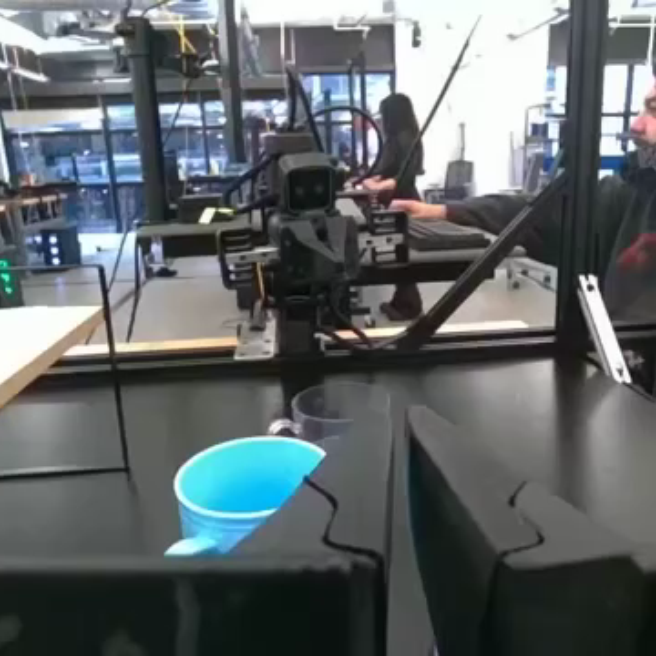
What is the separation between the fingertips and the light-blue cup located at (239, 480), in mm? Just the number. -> 265
